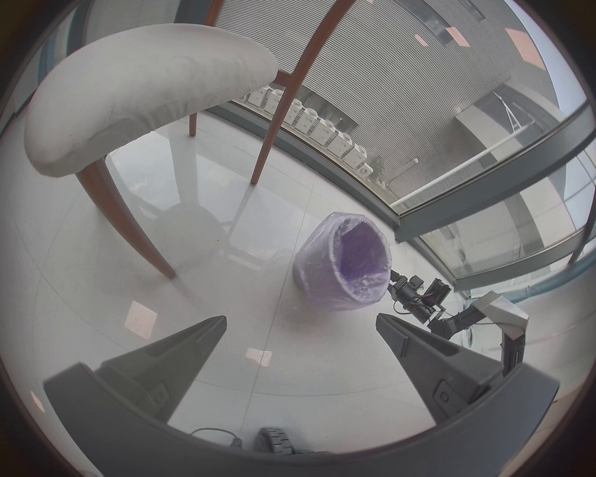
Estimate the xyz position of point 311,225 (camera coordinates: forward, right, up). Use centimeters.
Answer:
(65.6, 5.7, 5.7)

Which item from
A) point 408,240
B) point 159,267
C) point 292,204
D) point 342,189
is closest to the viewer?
point 159,267

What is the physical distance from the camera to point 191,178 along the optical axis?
47.2 cm

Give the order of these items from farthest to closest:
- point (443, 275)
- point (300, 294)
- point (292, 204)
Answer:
1. point (443, 275)
2. point (292, 204)
3. point (300, 294)

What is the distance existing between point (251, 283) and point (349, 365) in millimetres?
514

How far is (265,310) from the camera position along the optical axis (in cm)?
46.6

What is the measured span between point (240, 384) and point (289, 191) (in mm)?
697

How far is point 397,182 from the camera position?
2.557ft

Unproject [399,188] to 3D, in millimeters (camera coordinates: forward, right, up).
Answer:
(808, 586, 292)

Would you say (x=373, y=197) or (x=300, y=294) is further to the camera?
(x=373, y=197)

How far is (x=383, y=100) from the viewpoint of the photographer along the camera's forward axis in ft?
1.572

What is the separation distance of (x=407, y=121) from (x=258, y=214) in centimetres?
73.6

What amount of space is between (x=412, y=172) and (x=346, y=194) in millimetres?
381

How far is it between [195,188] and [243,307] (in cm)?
41.2

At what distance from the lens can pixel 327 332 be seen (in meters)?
0.535

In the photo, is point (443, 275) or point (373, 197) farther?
point (443, 275)

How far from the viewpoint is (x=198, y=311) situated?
1.237 feet

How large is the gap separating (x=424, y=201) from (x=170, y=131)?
4.417 feet

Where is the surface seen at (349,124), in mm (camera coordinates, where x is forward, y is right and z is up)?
(608, 232, 512)

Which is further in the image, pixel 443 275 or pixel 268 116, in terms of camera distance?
pixel 443 275

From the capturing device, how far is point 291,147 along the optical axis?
694 mm

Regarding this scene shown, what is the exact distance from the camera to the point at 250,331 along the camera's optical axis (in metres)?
0.424

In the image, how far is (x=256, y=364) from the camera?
0.396m
